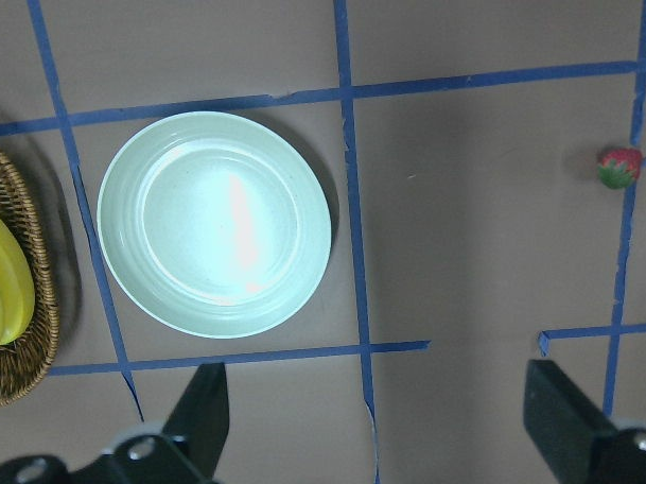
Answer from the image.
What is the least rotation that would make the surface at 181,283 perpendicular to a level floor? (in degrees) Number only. 79
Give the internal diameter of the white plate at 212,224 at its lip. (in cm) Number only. 18.7
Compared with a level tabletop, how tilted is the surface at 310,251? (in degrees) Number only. 21
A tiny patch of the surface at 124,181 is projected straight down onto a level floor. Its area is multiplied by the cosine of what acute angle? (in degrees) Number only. 27
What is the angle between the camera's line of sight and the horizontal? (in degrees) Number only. 72
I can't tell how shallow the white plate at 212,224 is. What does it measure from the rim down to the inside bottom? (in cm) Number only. 1.6
